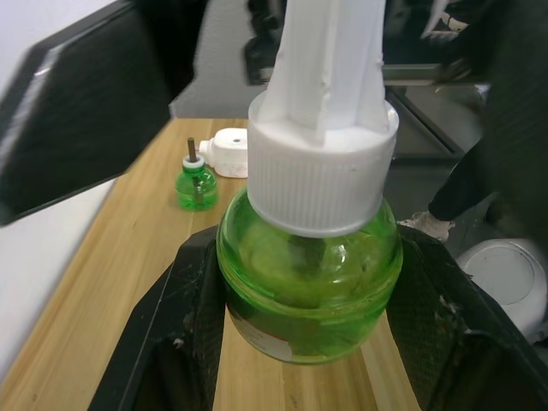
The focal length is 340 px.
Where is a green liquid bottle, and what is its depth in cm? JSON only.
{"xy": [308, 282], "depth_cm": 6.3}
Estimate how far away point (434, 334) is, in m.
0.06
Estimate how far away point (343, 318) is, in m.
0.07
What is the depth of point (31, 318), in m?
0.27
